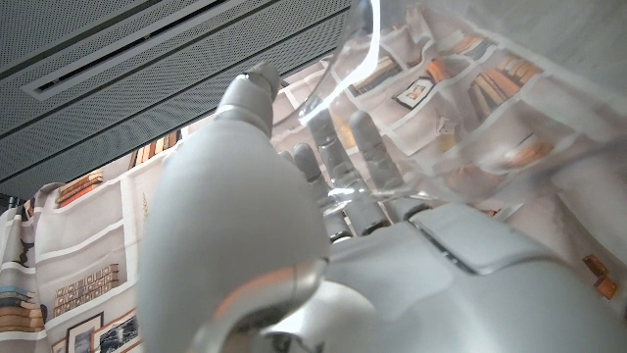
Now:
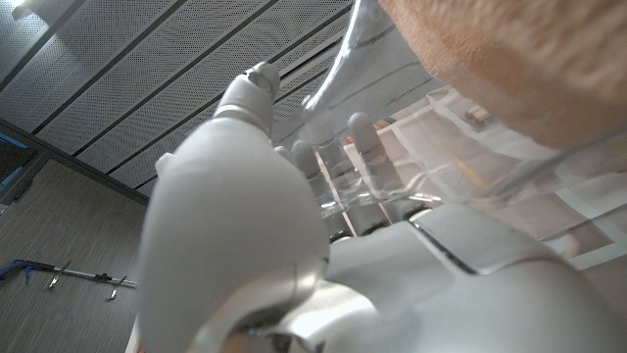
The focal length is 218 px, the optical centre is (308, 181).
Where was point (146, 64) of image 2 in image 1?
out of view
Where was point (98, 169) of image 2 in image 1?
out of view
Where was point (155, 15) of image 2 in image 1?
out of view
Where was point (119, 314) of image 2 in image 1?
out of view
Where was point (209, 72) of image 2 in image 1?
[49, 0]
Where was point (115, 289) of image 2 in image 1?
out of view
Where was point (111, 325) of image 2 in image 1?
out of view
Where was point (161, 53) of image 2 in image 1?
out of view
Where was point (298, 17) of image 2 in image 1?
out of view
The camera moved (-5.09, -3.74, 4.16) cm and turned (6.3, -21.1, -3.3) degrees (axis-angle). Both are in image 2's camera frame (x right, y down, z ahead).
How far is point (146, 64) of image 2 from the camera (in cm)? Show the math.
Same point in image 1: out of view, so can't triangulate
Depth by eye ~ 114.9 cm
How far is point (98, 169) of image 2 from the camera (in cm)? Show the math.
Same point in image 1: out of view, so can't triangulate
Depth by eye ~ 155.0 cm
